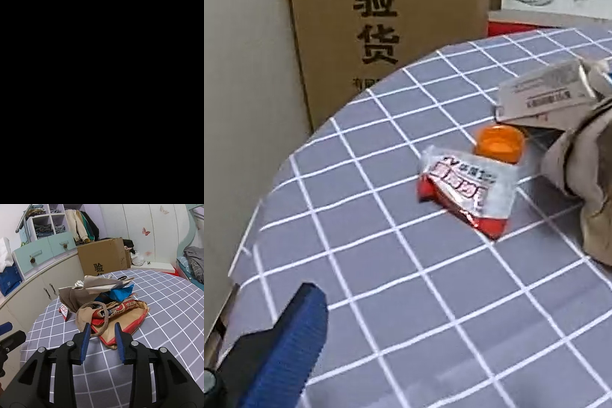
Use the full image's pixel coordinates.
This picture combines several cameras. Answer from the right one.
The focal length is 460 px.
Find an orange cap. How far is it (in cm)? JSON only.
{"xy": [499, 143], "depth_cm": 28.7}
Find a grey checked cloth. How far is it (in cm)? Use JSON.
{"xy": [483, 340], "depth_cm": 19.5}
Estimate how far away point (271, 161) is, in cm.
105.5
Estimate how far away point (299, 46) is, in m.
1.09
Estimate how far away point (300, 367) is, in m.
0.09
